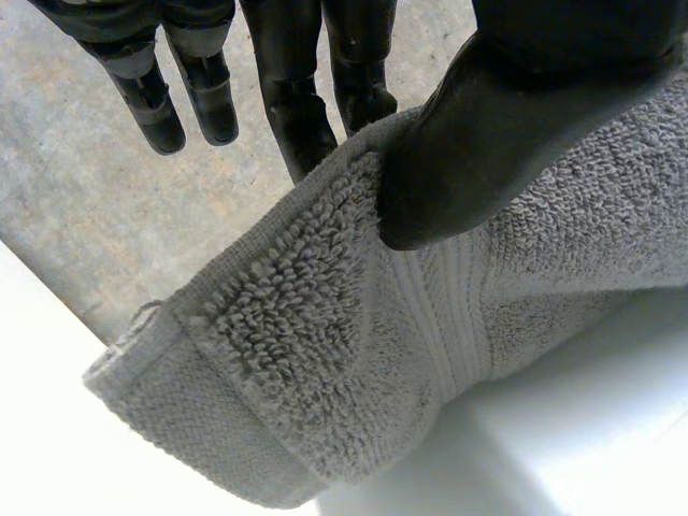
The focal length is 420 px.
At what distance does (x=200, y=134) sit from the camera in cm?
60.0

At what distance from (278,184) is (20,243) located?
1.181ft

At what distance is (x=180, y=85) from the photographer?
0.579m

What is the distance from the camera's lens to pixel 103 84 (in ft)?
1.826

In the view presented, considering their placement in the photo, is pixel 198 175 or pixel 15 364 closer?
pixel 15 364

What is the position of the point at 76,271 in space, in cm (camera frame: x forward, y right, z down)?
(59.3, -38.0, 1.4)

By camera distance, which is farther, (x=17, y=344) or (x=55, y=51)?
(x=55, y=51)

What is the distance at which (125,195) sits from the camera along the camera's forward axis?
1.938 ft

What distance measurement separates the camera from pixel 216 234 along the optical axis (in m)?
0.635

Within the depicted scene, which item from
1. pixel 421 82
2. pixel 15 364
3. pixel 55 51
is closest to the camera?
pixel 15 364

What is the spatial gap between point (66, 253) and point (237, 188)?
0.252 m

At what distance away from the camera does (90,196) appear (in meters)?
0.579

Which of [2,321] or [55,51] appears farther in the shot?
[55,51]

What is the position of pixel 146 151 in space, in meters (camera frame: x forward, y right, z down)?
(0.587, -0.278, -0.155)

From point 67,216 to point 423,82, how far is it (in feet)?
1.854

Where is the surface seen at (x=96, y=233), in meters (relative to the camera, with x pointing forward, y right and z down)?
(0.591, -0.351, -0.039)

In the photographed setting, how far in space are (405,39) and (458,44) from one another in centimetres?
9.3

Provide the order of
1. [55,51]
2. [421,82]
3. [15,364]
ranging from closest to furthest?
[15,364] < [55,51] < [421,82]

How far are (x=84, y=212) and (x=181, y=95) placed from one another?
0.692 feet

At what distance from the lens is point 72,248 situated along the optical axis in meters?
0.586

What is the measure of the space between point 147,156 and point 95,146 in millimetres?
67

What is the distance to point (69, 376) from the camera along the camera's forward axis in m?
0.490

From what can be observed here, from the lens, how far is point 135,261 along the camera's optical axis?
0.612 metres
